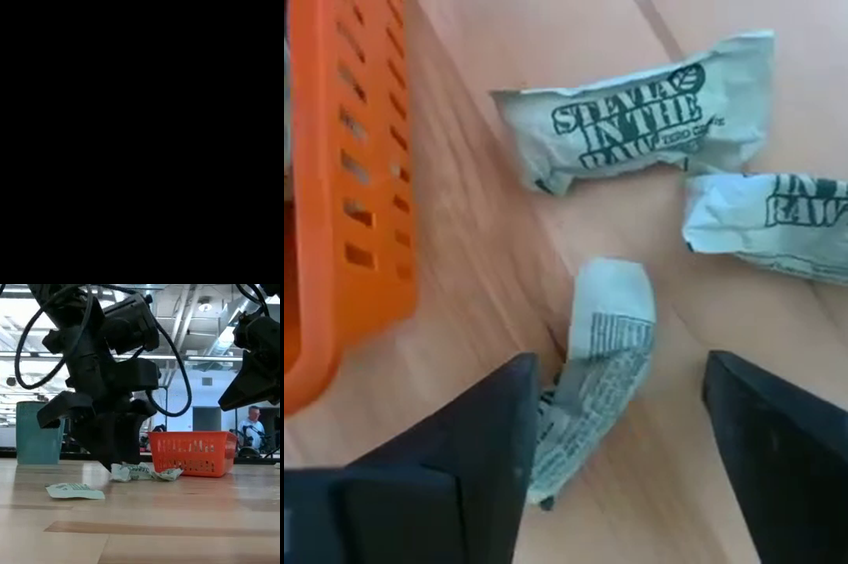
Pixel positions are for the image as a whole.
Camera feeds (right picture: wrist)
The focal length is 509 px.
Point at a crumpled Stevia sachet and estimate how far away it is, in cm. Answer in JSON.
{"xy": [597, 364], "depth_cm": 10.3}
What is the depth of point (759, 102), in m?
0.104
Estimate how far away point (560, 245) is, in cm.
11.5
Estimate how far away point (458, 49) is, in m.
0.120
